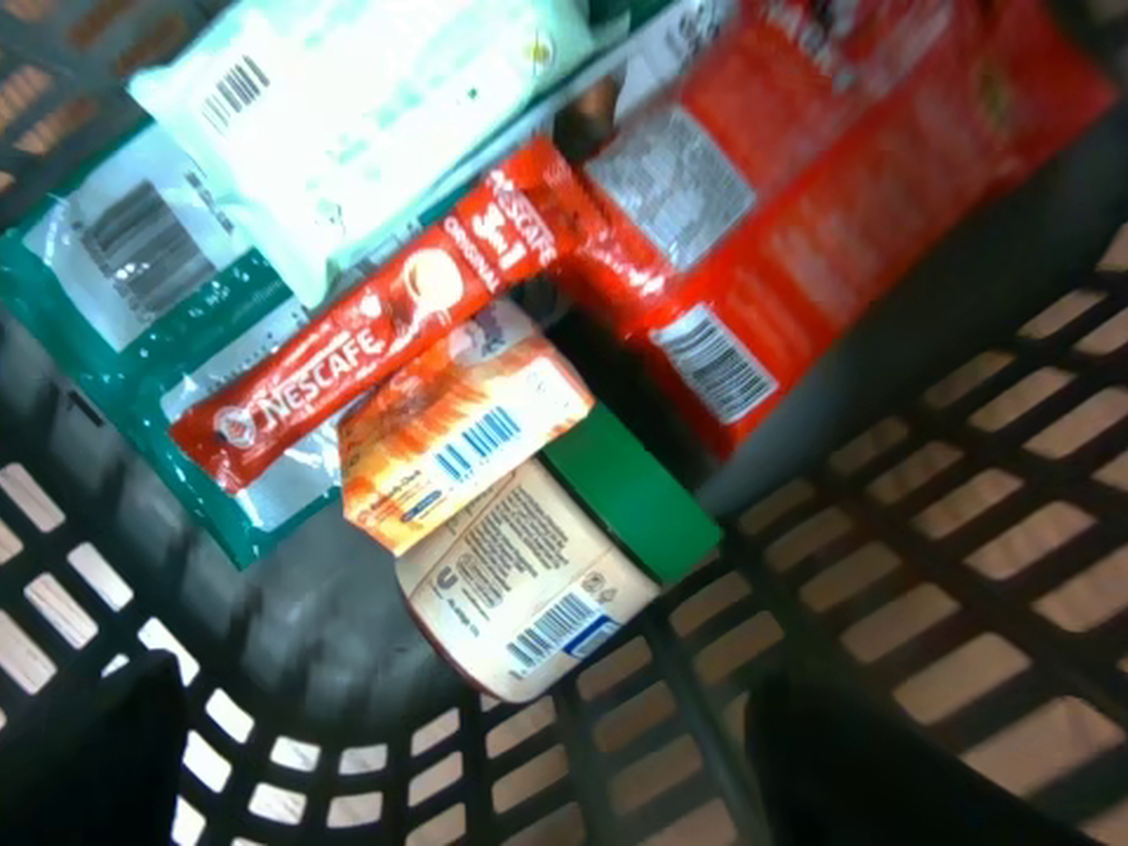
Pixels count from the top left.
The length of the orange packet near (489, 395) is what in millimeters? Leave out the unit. 73
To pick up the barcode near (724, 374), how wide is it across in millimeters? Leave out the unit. 20
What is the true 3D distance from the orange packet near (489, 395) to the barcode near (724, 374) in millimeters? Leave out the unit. 82
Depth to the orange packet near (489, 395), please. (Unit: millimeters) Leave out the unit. 206
